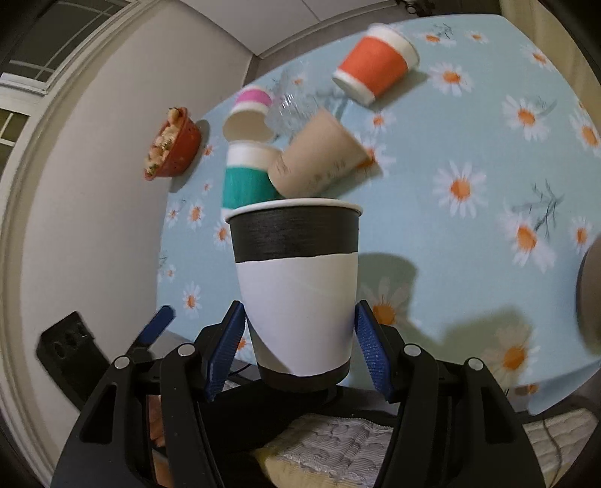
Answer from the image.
Query: Measure the width of the black-banded white paper cup at column 295, row 248 from the image. [cm] Tell me briefly.
Result: That'd be about 5.5 cm.
Query: Distance between the orange-banded cup at column 370, row 80 and the teal-banded cup at column 247, row 183 please
[cm] Tell me briefly.
Result: It comes to 17.5 cm.
Query: Is the black-banded white paper cup at column 295, row 248 nearer the camera than the teal-banded cup at column 247, row 183, or is it the reverse? Tell me briefly.
Result: I'd say the black-banded white paper cup.
